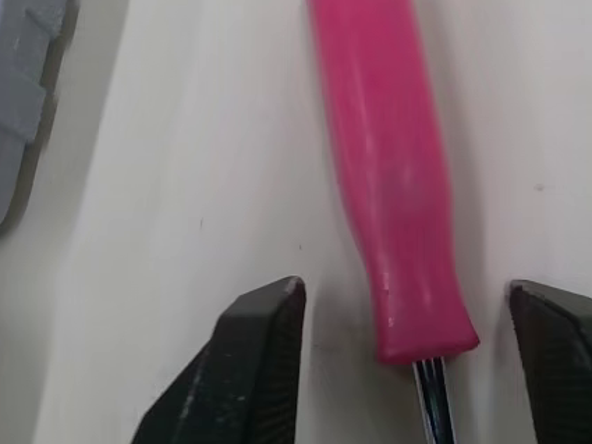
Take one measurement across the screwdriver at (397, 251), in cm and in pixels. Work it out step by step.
Real span ≈ 1.6 cm
Opposite edges: (362, 258), (452, 242)
Span in pixels = sqrt((452 - 362)^2 + (258 - 242)^2) = 91 px
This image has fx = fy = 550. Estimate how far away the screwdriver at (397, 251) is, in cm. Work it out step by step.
Depth = focal length * real span / span in pixels = 550 * 1.6 / 91 = 9.7 cm
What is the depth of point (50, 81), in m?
0.13
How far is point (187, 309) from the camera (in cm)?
11.4
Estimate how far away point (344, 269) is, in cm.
11.1
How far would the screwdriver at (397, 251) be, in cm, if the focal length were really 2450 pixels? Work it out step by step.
Depth = focal length * real span / span in pixels = 2450 * 1.6 / 91 = 43.1 cm
